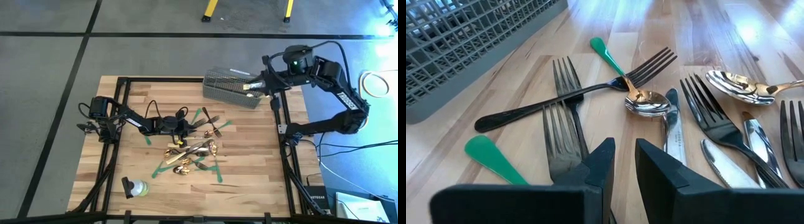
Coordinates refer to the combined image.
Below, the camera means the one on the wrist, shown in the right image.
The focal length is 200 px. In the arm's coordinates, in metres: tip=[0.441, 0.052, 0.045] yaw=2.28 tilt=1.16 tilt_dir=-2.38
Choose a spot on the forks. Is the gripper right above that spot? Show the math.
Forks: at (569, 118)
Going straight down, the gripper lands at: (629, 188)
Offset right in the picture: about -0.052 m
Offset up in the picture: about 0.070 m
Picture right, in the arm's axes = (cos(yaw), sin(yaw)) = (cos(2.28), sin(2.28)) = (-0.651, 0.759)
Picture up, in the arm's axes = (-sin(yaw), cos(yaw)) = (-0.759, -0.651)
Move = offset right * picture right + offset up * picture up = -0.052 * (-0.651, 0.759) + 0.070 * (-0.759, -0.651) = (-0.019, -0.085) m
New position = tip + move = (0.441, 0.052) + (-0.019, -0.085) = (0.422, -0.033) m
Distance to move = sqrt((-0.019)^2 + (-0.085)^2) = 0.087 m
Lined up (within 0.02 m)? 0.087 >= 0.02, so no
